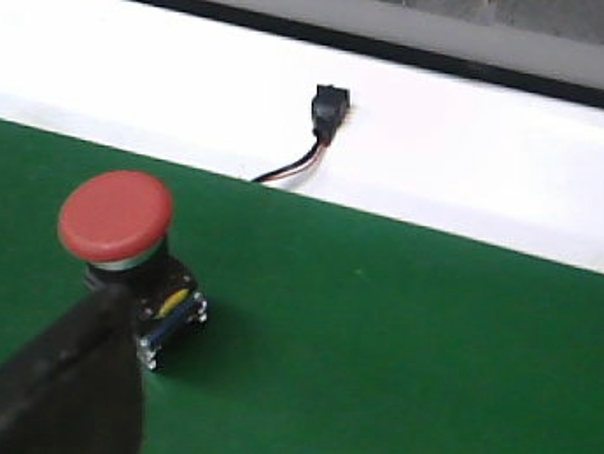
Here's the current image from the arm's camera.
the red button depth value ... 27.9 centimeters.
width across the red button ... 3.4 centimeters.
